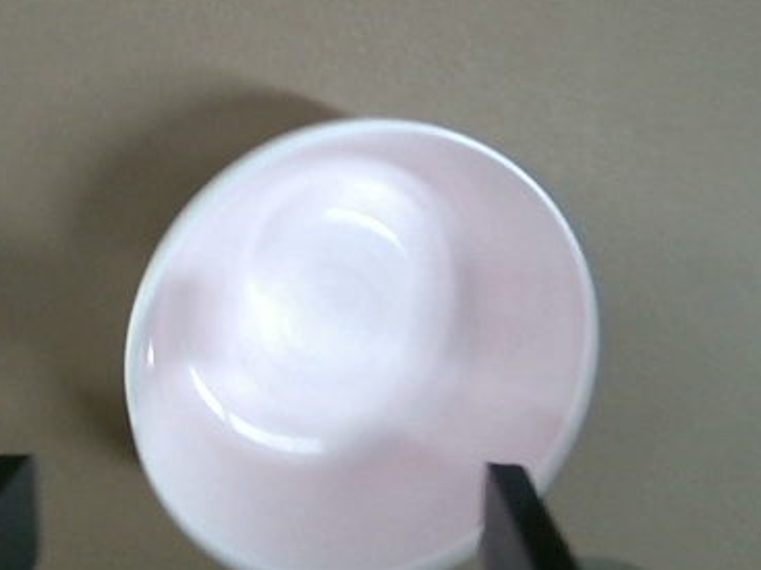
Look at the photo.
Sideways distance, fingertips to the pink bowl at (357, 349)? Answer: 2.3 cm right
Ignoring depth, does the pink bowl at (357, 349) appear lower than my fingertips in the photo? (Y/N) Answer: N
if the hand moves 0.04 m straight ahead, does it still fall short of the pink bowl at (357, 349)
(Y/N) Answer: Y
